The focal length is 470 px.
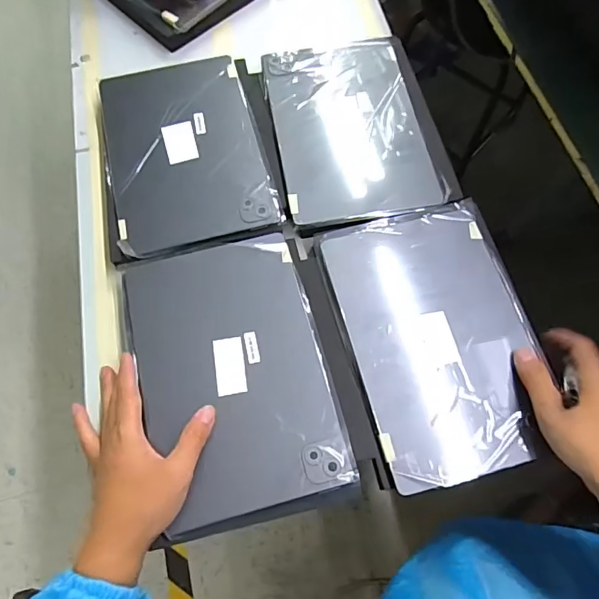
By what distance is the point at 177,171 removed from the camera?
0.524 meters

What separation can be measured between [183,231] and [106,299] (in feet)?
0.354

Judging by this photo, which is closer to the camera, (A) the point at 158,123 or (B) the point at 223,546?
(A) the point at 158,123

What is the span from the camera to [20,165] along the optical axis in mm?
1210

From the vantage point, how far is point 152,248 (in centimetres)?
49.1

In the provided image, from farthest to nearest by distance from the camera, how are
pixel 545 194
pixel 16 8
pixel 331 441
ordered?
pixel 16 8, pixel 545 194, pixel 331 441

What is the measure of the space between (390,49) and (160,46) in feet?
0.992

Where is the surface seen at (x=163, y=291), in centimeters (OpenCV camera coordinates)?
(-13.5, -0.8, 47.0)

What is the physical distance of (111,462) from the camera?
0.378 m

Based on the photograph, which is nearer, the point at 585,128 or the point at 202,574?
the point at 585,128

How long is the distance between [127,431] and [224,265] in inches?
7.17

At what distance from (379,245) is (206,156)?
0.218m

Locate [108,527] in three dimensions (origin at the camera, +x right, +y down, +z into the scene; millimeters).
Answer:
(-144, 172, 356)

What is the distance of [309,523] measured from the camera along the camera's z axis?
37.45 inches

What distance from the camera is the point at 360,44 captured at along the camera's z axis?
59.9cm

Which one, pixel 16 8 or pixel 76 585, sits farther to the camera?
pixel 16 8

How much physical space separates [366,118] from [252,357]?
31.6 cm

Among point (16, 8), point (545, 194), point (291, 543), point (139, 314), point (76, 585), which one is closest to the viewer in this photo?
point (76, 585)

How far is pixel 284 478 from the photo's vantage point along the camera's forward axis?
0.411 meters

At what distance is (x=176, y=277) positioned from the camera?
477 millimetres

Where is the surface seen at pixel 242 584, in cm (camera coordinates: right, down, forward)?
(-11.1, 55.1, 91.5)

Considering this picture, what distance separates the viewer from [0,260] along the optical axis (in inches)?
44.37

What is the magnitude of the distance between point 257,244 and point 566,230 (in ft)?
1.865
